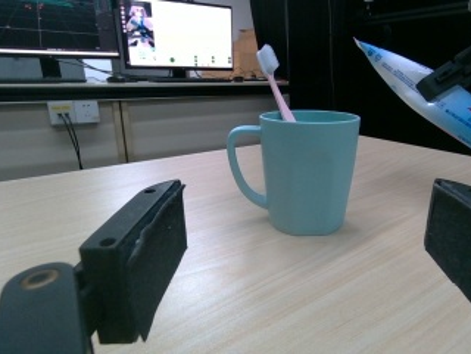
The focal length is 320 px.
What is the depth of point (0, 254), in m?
0.251
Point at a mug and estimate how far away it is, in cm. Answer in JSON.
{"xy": [308, 173], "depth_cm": 25.8}
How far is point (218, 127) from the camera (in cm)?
171.1
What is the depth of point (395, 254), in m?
0.256
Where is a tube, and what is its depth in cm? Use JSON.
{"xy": [445, 101], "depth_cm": 32.6}
